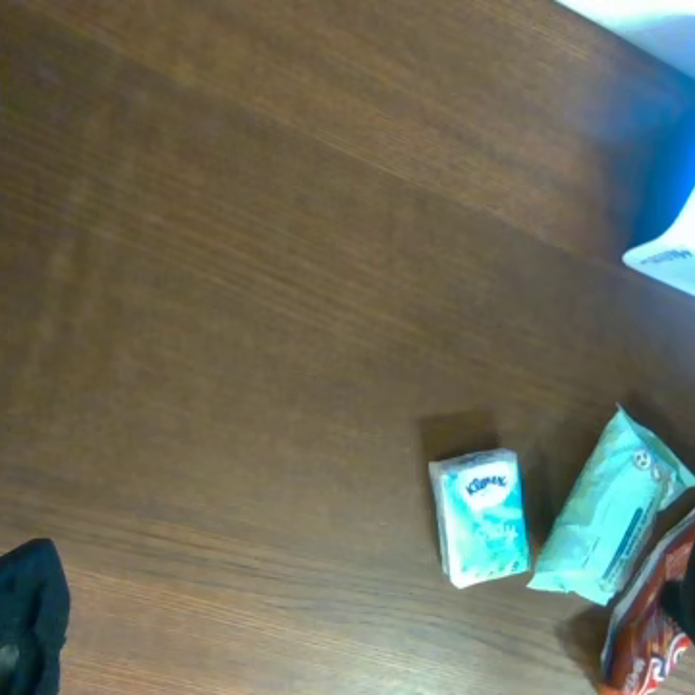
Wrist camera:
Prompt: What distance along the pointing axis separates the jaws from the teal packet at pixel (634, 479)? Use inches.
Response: 10.0 inches

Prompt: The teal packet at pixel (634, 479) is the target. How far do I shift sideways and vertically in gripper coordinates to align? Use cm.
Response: 16.2 centimeters to the right, 17.9 centimeters down

